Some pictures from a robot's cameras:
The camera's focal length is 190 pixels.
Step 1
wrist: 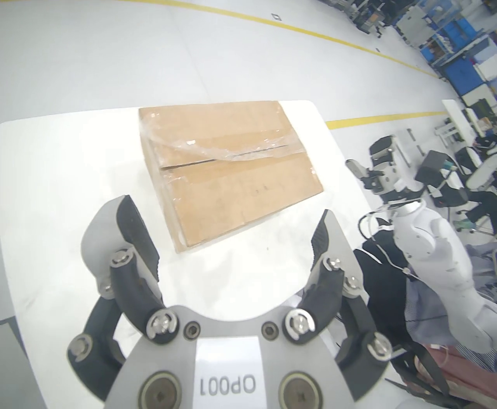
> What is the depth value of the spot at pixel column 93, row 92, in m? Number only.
1.056
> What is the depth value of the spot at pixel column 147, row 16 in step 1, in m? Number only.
1.405
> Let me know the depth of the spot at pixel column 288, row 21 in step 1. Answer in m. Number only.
2.324
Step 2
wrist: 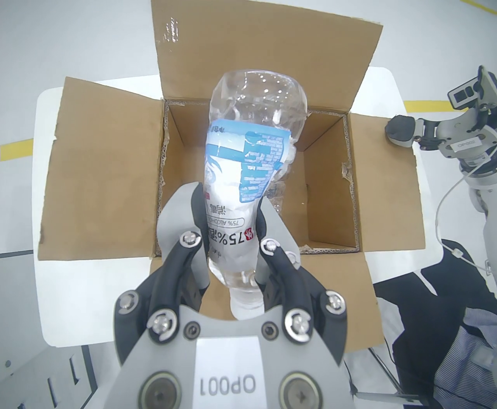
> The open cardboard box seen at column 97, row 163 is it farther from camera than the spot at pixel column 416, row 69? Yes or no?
no
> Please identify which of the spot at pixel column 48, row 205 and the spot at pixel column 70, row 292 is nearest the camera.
spot at pixel column 48, row 205
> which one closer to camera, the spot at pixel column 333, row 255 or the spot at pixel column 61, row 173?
spot at pixel column 61, row 173
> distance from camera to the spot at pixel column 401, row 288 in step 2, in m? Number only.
0.640
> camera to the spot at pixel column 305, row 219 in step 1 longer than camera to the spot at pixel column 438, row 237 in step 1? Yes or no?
yes
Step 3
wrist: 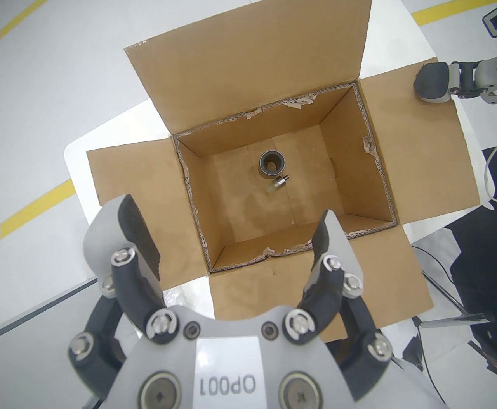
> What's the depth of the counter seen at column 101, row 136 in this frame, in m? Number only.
0.475
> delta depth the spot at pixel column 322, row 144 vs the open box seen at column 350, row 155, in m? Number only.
0.085
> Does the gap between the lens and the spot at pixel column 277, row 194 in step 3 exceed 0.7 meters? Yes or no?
no
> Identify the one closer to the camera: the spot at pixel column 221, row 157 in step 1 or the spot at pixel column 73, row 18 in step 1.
spot at pixel column 221, row 157 in step 1
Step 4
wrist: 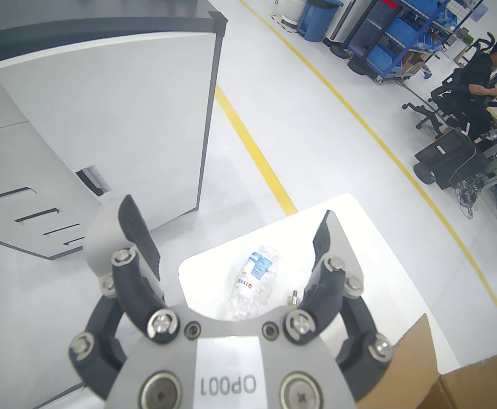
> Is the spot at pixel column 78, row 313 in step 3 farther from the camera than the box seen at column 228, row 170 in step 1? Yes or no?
yes
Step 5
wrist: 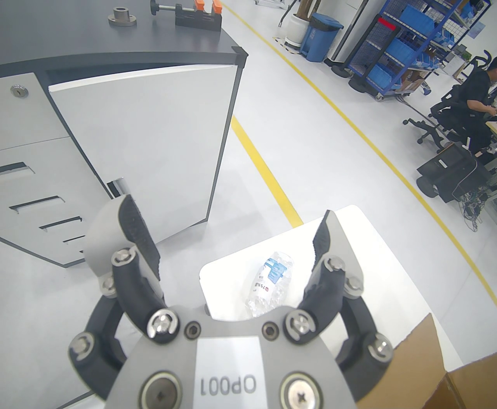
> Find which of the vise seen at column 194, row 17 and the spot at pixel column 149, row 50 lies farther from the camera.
vise seen at column 194, row 17
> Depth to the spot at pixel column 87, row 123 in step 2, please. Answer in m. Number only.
0.223
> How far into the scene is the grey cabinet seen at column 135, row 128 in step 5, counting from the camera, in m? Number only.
0.379
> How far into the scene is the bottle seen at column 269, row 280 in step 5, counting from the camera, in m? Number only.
0.398
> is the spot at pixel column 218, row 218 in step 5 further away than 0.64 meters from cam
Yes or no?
yes
